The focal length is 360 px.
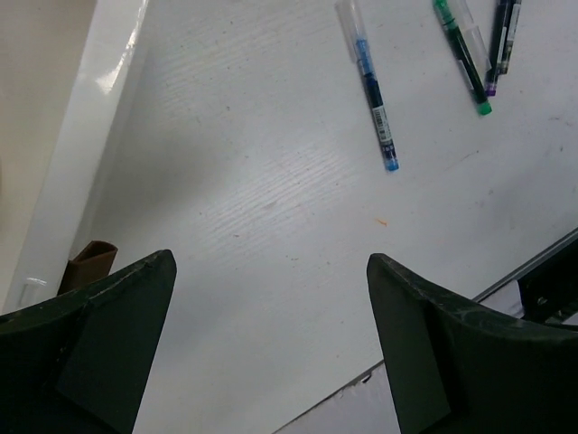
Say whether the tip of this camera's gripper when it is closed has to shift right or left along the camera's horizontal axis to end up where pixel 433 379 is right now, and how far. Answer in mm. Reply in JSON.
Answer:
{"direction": "right", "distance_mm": 42}

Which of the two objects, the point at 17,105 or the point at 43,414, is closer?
the point at 43,414

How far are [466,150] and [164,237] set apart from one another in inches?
11.39

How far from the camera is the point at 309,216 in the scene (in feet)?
1.01

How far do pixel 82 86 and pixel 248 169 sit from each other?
175mm

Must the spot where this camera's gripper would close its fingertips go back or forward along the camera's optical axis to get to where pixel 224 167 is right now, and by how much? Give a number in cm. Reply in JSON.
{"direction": "forward", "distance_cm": 12.5}

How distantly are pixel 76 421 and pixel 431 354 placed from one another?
0.09 metres

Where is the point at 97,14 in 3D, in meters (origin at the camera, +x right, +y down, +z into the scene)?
(-0.056, -0.062, 0.106)

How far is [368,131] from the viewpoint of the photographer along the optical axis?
0.30 meters

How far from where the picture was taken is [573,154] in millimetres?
388

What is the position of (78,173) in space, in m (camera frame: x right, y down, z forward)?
(-0.066, -0.015, 0.115)

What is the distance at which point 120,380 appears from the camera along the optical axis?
0.10m

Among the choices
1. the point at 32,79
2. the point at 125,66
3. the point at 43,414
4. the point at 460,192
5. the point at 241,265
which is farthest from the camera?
the point at 460,192

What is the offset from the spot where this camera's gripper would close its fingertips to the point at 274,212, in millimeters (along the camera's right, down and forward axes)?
(-1, -24, 147)

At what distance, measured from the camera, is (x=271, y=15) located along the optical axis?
0.847 feet

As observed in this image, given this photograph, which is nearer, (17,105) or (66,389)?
(66,389)

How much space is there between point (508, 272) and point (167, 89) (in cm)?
40.2

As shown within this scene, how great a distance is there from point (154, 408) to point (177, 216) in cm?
17.2

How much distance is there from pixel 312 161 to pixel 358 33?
0.11m

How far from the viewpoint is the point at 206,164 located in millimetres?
270

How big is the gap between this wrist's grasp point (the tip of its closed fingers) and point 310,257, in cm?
17.1

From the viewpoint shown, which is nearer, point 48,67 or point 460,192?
point 48,67

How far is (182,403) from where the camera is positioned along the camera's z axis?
31.3cm

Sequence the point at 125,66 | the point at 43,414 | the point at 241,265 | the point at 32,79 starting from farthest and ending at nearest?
the point at 241,265, the point at 32,79, the point at 125,66, the point at 43,414

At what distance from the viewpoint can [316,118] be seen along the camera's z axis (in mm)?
288

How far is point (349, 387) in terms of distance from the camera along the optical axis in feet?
1.21

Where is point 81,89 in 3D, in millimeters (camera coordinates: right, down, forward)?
(-62, -40, 109)
